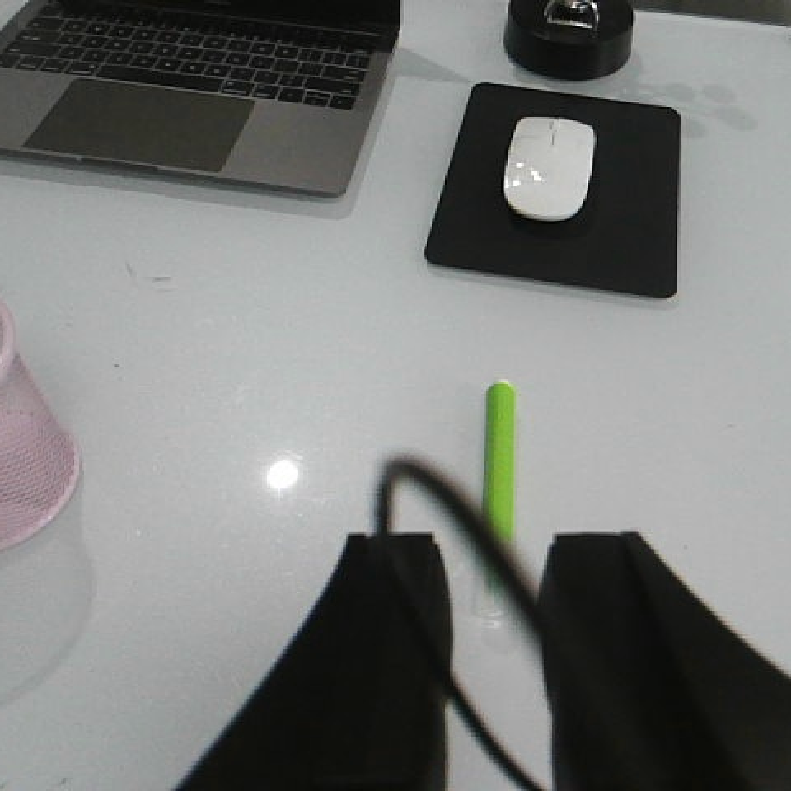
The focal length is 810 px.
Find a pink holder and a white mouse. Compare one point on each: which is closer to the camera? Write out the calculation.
Pink holder: pixel (14, 454), depth: about 36.0 cm
White mouse: pixel (552, 149), depth: about 56.5 cm
Compare the depths: 36.0 < 56.5
Closer: pink holder
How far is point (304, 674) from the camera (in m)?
0.084
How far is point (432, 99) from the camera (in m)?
0.634
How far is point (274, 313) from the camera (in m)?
0.489
